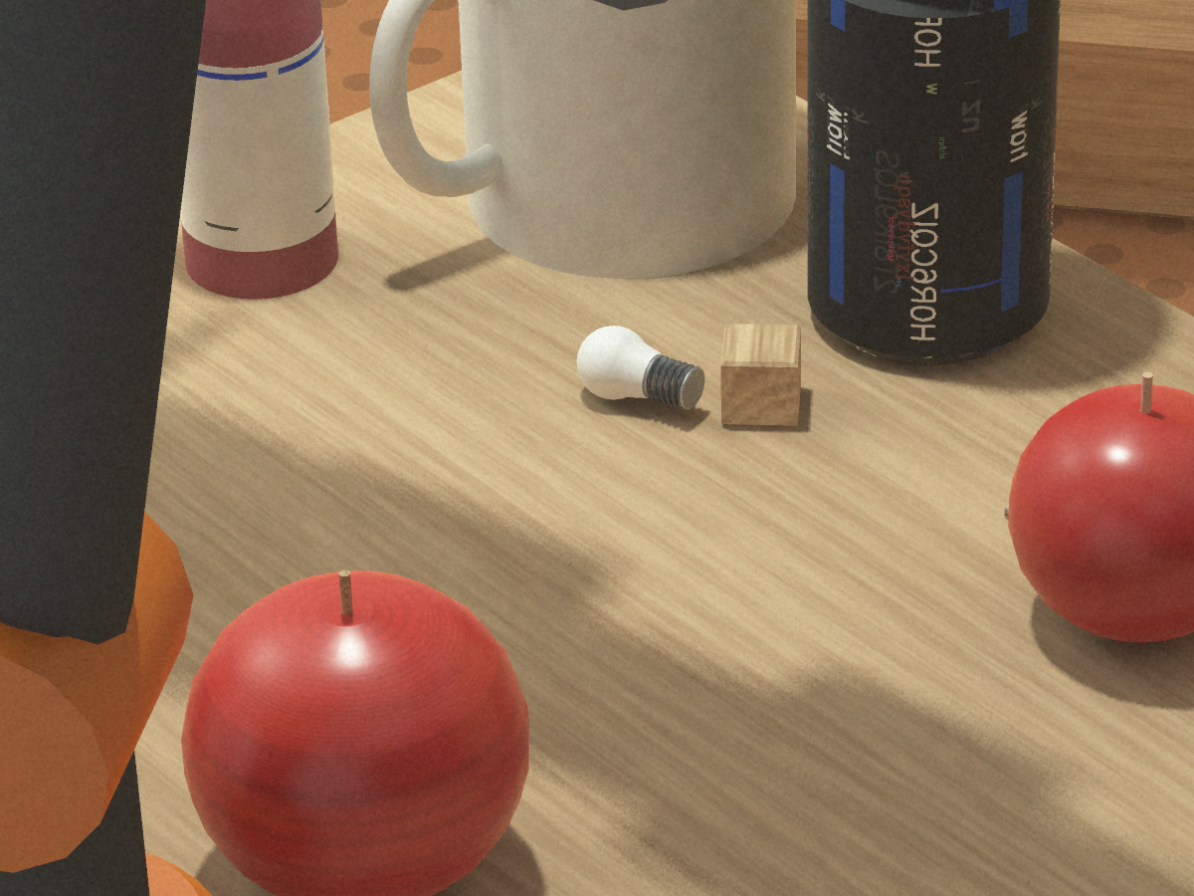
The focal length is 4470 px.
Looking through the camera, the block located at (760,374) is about 114.1 cm away.
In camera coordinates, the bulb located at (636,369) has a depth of 115.0 cm.
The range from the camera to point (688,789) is 102.6 cm.
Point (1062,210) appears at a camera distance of 245.8 cm.
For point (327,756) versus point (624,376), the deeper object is point (624,376).
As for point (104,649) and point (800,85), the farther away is point (800,85).
